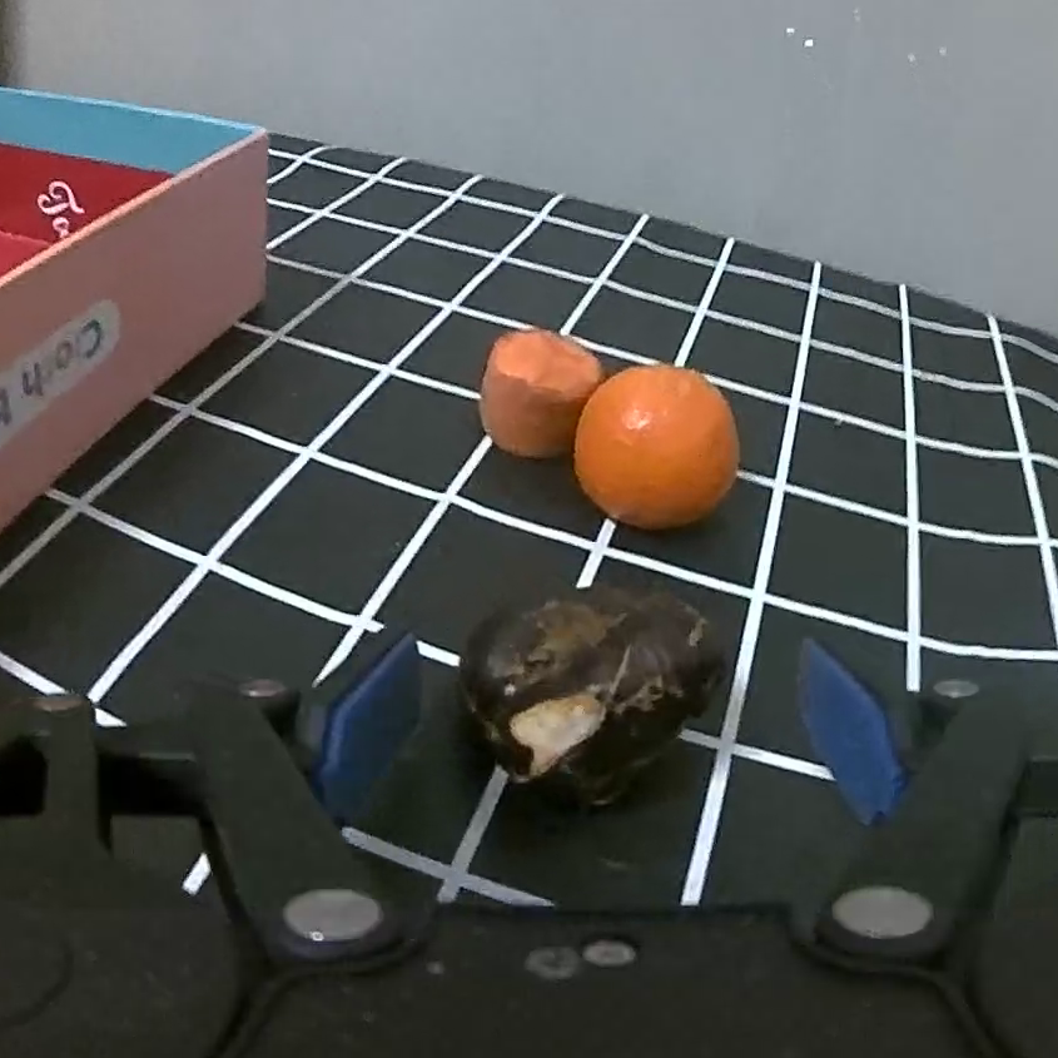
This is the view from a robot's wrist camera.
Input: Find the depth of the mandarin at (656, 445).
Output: roughly 21.2 cm
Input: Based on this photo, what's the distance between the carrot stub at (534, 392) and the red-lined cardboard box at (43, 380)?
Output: roughly 12.1 cm
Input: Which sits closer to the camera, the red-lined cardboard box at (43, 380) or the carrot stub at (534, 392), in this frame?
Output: the red-lined cardboard box
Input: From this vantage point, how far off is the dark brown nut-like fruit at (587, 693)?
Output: roughly 14.3 cm
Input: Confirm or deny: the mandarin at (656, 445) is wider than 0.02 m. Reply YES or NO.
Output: YES
